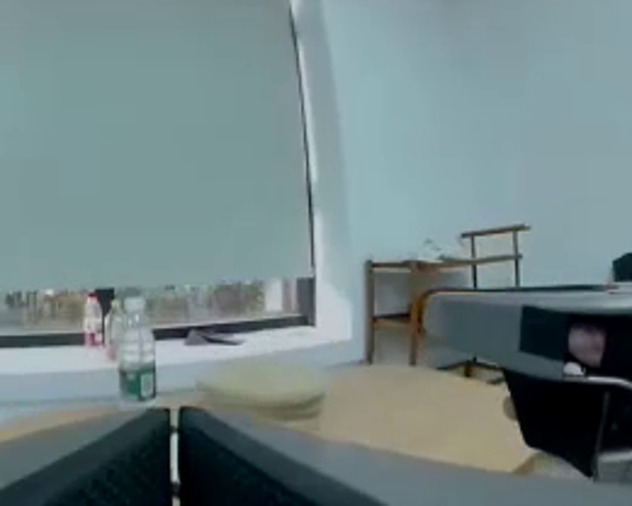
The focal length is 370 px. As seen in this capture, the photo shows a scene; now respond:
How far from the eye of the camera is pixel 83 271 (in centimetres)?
119.5

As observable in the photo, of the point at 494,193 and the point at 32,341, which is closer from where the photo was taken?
the point at 32,341

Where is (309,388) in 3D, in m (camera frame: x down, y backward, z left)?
(0.217, -0.598, 0.002)

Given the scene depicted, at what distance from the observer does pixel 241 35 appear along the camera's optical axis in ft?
5.28

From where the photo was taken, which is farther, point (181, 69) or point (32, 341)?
point (181, 69)

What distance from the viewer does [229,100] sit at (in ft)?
5.13

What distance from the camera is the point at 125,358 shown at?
1.758 feet

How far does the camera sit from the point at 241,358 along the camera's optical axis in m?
1.32

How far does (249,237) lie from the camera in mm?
1608

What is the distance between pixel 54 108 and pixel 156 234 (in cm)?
66.9

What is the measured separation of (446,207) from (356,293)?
74.5 centimetres

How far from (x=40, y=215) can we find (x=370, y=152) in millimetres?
1444

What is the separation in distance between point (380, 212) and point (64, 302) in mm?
1425

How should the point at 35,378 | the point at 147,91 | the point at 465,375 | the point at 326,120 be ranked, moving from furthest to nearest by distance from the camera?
the point at 465,375
the point at 326,120
the point at 147,91
the point at 35,378

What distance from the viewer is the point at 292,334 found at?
170.1 cm

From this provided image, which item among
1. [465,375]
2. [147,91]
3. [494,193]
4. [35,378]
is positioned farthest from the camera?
[494,193]

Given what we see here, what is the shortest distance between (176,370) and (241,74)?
52.45 inches

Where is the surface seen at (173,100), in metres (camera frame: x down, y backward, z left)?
(-0.656, -1.408, 0.571)

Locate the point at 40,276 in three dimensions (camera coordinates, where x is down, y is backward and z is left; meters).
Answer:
(0.103, -1.096, 0.993)

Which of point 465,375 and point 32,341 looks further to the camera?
point 465,375

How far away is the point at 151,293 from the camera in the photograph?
1.43 m

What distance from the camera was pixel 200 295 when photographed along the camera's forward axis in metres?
1.56

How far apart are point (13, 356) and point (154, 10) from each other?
161.3cm
